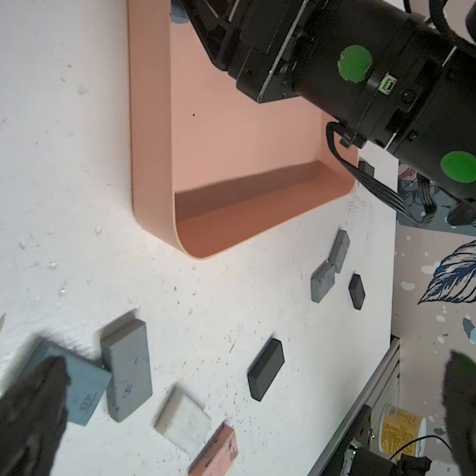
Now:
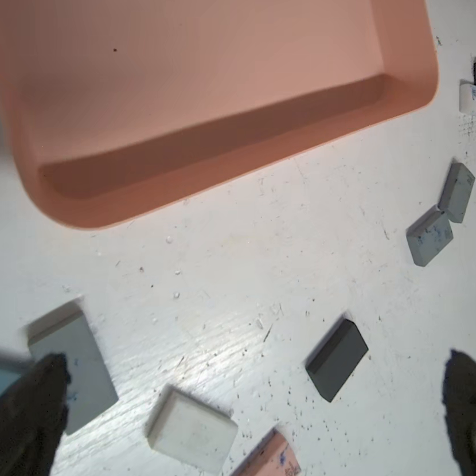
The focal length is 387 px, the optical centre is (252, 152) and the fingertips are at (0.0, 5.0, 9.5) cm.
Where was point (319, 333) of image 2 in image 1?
[257, 348]
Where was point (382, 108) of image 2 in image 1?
[317, 186]
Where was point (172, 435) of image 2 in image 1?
[176, 423]
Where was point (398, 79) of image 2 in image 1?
[327, 168]
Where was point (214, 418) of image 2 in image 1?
[200, 411]
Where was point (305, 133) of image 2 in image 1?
[282, 199]
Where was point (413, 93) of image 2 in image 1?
[339, 182]
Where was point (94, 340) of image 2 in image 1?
[147, 344]
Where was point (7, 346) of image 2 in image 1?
[87, 345]
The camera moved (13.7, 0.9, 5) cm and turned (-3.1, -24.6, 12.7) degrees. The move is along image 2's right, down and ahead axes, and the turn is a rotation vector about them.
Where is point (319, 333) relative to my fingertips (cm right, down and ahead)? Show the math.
Match in image 1: (257, 348)
Lens distortion: small
Without the rotation = (257, 348) rotated by (3.1, 24.6, -12.7) degrees = (479, 320)
Shift in x = 479 - 319 = 160 px
Pixels from centre = 479 - 252 = 227 px
Depth = (focal length * move right - pixels from centre * move ahead) / shift = (387 * 13.7 - 227 * 5) / 160 = (5301.9 - 1135) / 160 = 4166.9 / 160 = 26.0 cm
Right of the camera: about 4.5 cm
Down from the camera: about 11.4 cm
Offset = (right, down, depth) - fingertips = (4.5, 11.4, 26.0) - (0.0, 5.0, 9.5) = (4.5, 6.4, 16.5) cm
Between the fingers? no
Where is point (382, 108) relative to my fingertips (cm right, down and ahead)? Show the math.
Match in image 1: (317, 186)
Lens distortion: small
Without the rotation = (317, 186) rotated by (3.1, 24.6, -12.7) degrees = (518, 130)
Shift in x = 518 - 382 = 136 px
Pixels from centre = 518 - 252 = 266 px
Depth = (focal length * move right - pixels from centre * move ahead) / shift = (387 * 13.7 - 266 * 5) / 136 = (5301.9 - 1330) / 136 = 3971.9 / 136 = 29.2 cm
Right of the camera = (x - centre x) * depth / focal length = (382 - 252) * 29.2 / 387 = 9.8 cm
Down from the camera = (y - centre y) * depth / focal length = (108 - 152) * 29.2 / 387 = -3.3 cm
Offset = (right, down, depth) - fingertips = (9.8, -3.3, 29.2) - (0.0, 5.0, 9.5) = (9.8, -8.3, 19.7) cm
Between the fingers? no
